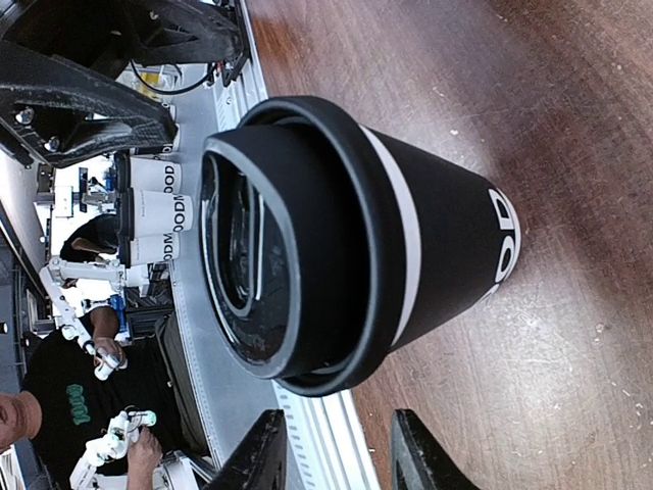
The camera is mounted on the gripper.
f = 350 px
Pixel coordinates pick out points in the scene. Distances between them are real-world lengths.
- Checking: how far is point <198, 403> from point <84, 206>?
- roughly 121.3 in
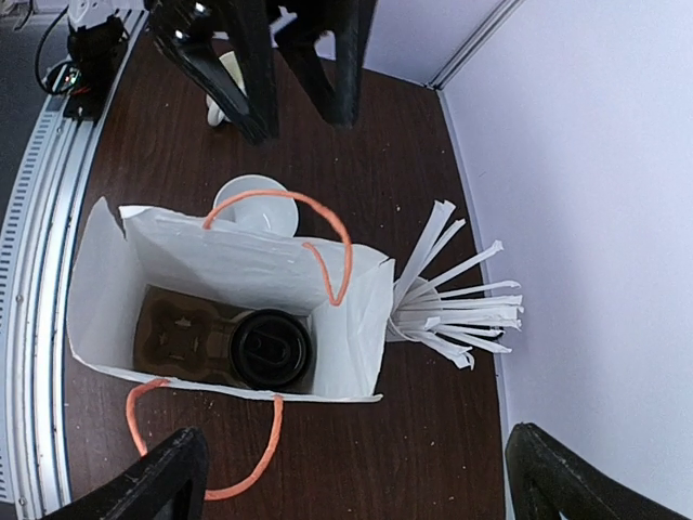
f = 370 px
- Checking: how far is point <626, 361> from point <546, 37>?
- roughly 24.2 in
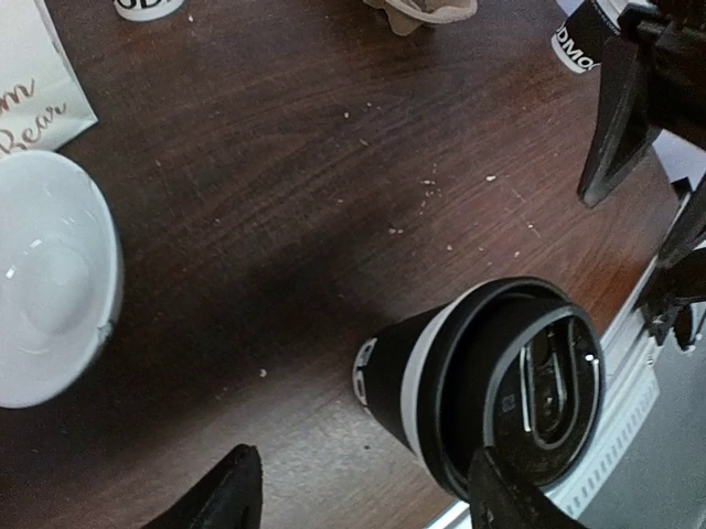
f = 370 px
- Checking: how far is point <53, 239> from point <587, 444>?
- roughly 10.7 in
